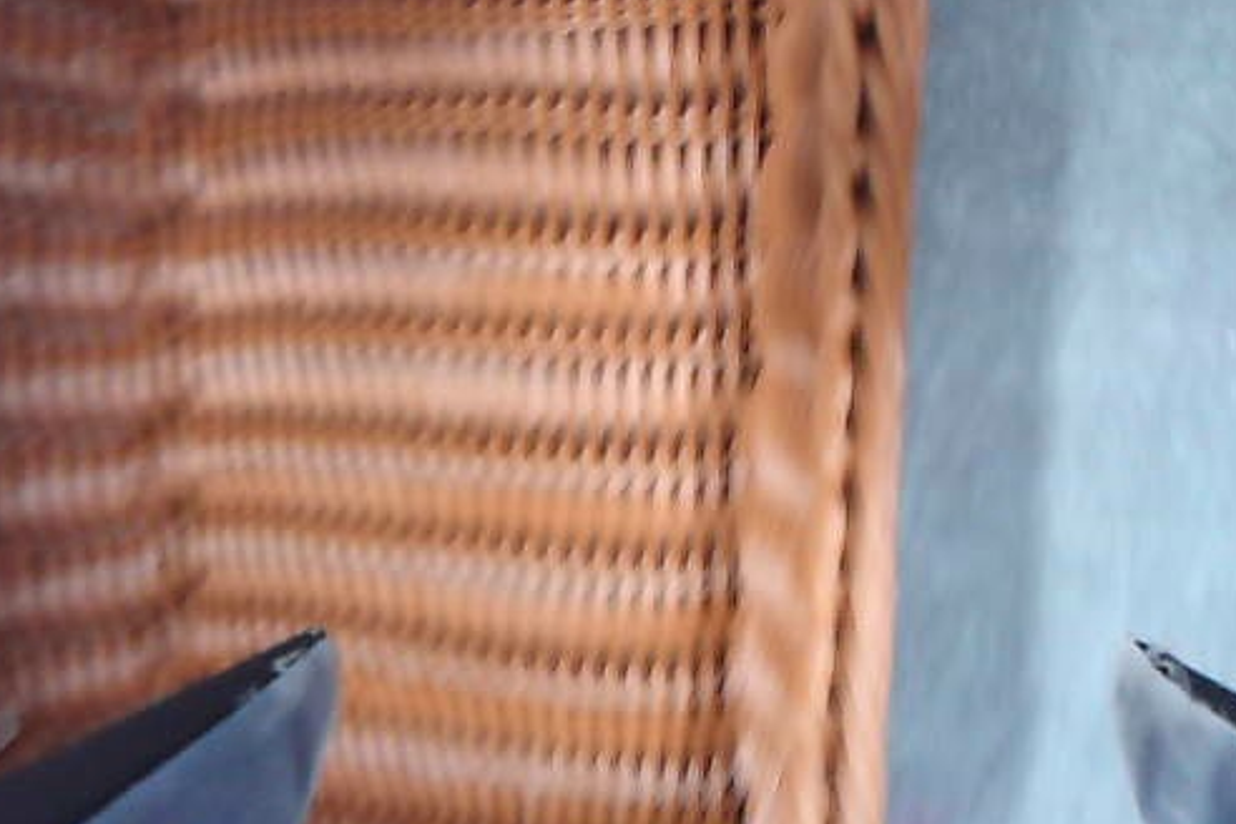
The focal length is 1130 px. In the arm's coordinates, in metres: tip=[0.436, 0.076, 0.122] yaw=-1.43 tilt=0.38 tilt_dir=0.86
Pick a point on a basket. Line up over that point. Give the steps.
Basket: pixel (423, 212)
Where the gripper would land: (815, 590)
Offset right in the picture ≈ -0.091 m
Offset up in the picture ≈ 0.063 m
Picture right, in the arm's axes = (cos(yaw), sin(yaw)) = (cos(-1.43), sin(-1.43)) = (0.140, -0.990)
Picture up, in the arm's axes = (-sin(yaw), cos(yaw)) = (0.990, 0.140)
Move = offset right · picture right + offset up · picture up = -0.091 · (0.140, -0.990) + 0.063 · (0.990, 0.140) = (0.050, 0.099) m
Target = tip + move = (0.436, 0.076) + (0.050, 0.099) = (0.486, 0.175) m
Distance to move = √(0.050² + 0.099²) = 0.111 m
Lined up to begin with (within 0.02 m)? 0.111 ≥ 0.02, so no
